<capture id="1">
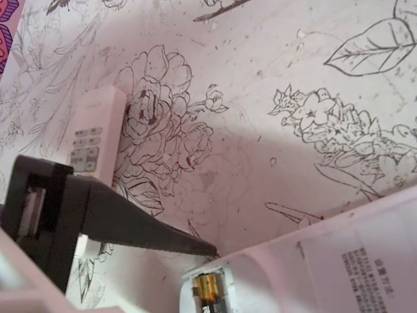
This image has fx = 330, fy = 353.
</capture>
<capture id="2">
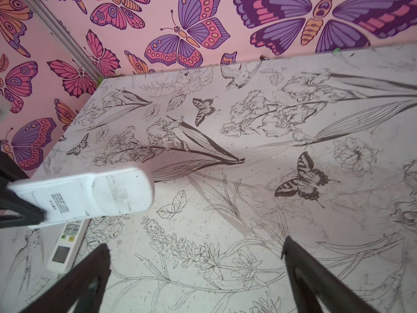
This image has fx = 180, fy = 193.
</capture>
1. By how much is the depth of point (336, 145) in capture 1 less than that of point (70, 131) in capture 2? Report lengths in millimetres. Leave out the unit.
423
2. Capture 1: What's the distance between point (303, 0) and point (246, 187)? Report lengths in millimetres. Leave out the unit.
105
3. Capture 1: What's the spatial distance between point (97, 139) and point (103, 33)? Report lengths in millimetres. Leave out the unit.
128
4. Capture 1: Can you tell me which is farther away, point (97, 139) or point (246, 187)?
point (97, 139)
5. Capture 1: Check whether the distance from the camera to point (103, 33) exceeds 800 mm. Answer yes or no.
no
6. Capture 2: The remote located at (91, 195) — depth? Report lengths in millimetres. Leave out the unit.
181
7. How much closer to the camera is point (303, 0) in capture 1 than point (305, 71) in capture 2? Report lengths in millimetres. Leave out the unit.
199
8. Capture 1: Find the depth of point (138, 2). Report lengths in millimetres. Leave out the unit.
318
